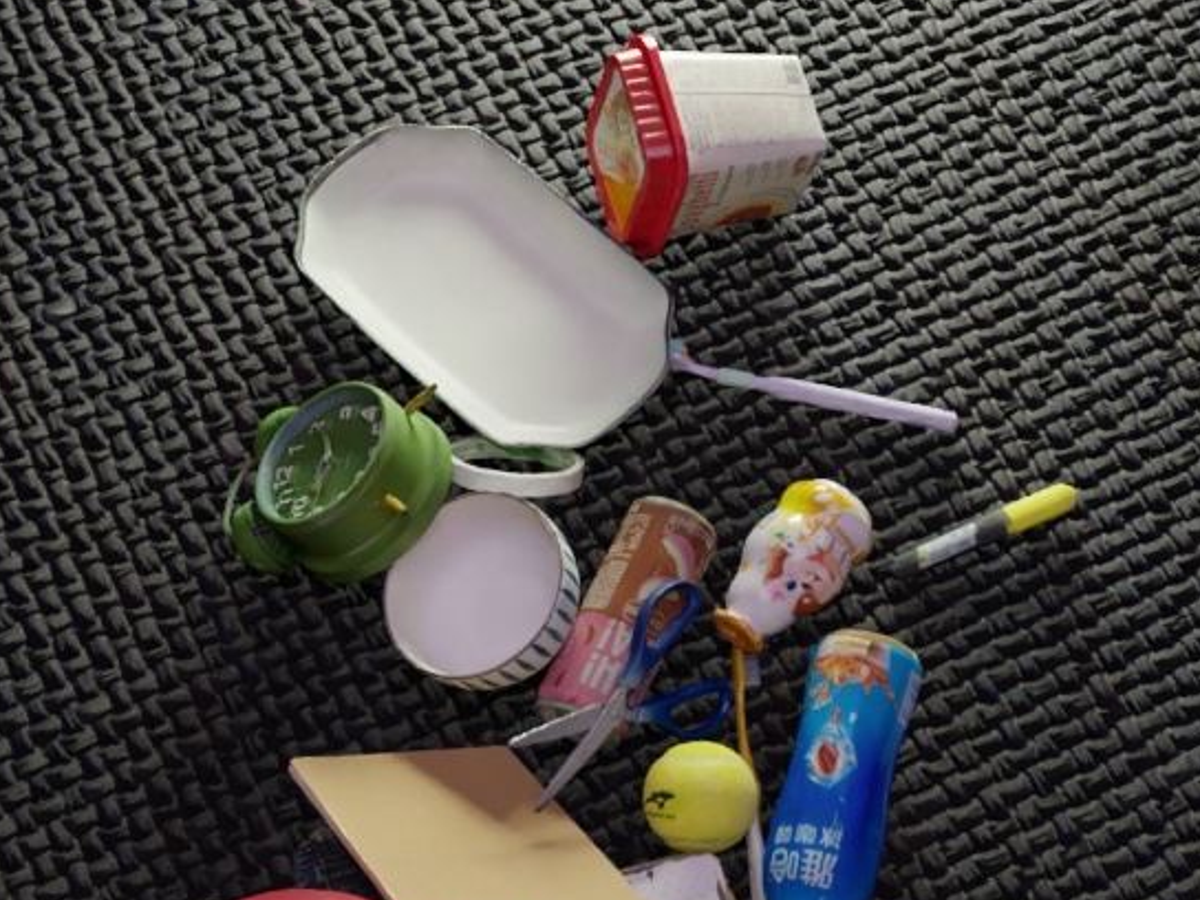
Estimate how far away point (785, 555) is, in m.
1.17
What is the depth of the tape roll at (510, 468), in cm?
122.6
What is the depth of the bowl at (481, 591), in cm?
119.0
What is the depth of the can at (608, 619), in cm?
119.6
